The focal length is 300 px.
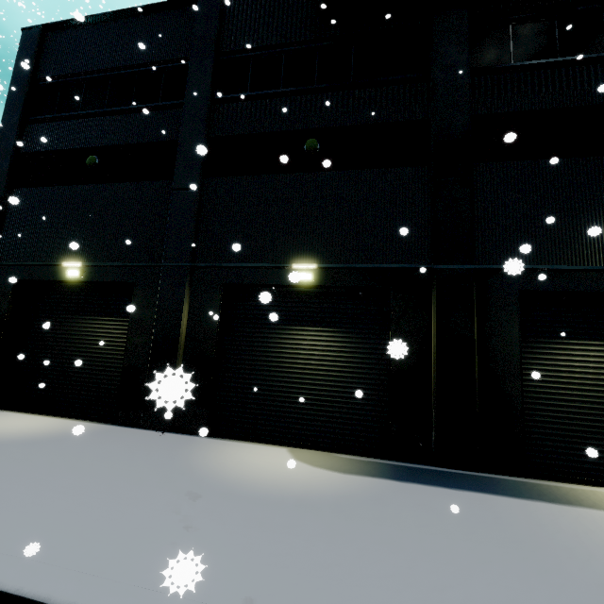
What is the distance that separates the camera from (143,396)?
909cm

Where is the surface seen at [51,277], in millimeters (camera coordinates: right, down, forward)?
(-8679, -834, 10461)

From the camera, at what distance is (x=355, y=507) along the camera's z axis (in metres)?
5.05

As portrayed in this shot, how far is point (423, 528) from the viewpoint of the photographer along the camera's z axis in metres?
4.55

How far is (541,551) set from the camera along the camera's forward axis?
4.19 m

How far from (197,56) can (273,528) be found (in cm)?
1371

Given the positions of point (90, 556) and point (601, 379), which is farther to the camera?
point (601, 379)

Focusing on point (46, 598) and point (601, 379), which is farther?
point (601, 379)

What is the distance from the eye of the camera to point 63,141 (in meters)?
11.4

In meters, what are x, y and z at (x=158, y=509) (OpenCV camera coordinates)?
(-2.20, 3.17, 4.62)

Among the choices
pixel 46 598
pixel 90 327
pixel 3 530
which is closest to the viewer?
pixel 46 598

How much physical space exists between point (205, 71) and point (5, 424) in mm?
12464

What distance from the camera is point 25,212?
11.2 metres

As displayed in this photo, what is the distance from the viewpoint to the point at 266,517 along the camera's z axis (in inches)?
180

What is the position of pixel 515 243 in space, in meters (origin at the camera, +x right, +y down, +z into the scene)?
(5.50, -1.49, 7.78)

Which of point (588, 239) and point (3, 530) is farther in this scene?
point (588, 239)

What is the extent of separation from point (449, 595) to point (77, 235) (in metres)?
13.1

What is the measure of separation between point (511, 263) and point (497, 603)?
375 cm

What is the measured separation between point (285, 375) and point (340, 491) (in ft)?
11.9

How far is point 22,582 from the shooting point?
308 cm

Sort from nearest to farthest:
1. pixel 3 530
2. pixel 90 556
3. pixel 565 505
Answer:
pixel 90 556 → pixel 3 530 → pixel 565 505

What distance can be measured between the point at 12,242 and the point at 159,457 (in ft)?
33.8

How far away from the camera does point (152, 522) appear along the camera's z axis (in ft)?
14.0
